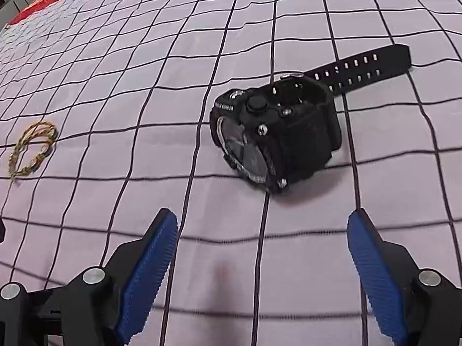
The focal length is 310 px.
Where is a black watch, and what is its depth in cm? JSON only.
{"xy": [275, 133], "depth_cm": 12.9}
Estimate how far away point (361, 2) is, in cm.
25.6
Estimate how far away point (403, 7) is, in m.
0.240
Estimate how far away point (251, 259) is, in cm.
13.9
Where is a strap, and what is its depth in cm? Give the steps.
Location: (367, 68)
Opposite edges: (354, 55), (364, 86)
Span in pixels = √((364 - 354)² + (86 - 55)²) = 33 px
Physical span ≈ 2.1 cm
Depth = focal length · physical span / span in pixels = 310 · 2.1 / 33 = 19.7 cm
